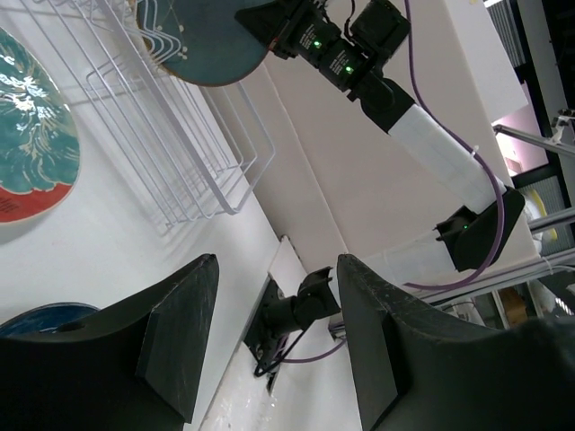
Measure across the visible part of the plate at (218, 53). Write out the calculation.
Actual size ≈ 16.1 cm
Edge pixels: (145, 43), (259, 43)
Size in the image = 259 - 145 = 114 px
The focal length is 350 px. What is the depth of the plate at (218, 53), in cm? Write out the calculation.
Distance = focal length * actual size / size in the image = 350 * 16.1 / 114 = 49.4 cm
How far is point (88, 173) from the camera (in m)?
0.396
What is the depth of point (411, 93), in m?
0.735
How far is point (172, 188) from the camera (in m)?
0.538
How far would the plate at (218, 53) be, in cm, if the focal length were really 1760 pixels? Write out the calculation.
Distance = focal length * actual size / size in the image = 1760 * 16.1 / 114 = 248.6 cm
